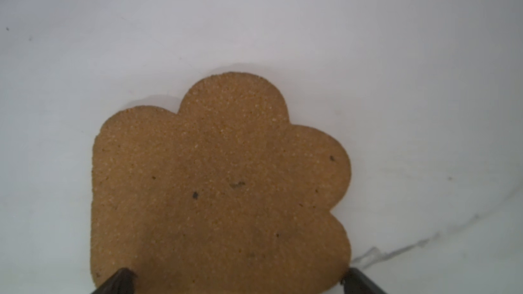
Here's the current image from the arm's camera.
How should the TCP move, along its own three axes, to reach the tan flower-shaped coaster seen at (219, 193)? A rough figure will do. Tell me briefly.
Go 1 cm left, 3 cm up and 2 cm forward.
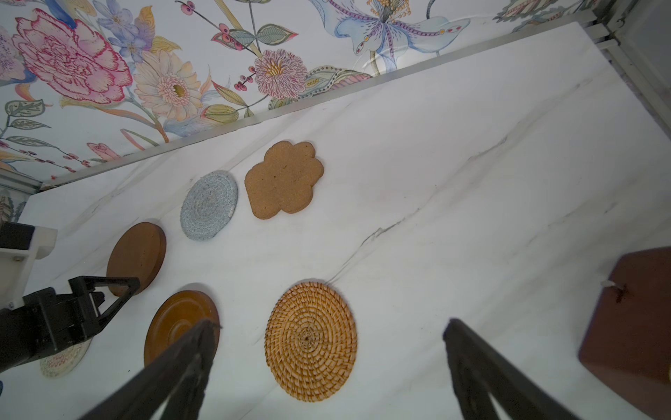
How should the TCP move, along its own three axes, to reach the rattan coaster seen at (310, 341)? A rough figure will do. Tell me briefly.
Go 2 cm left, 16 cm down and 10 cm forward.
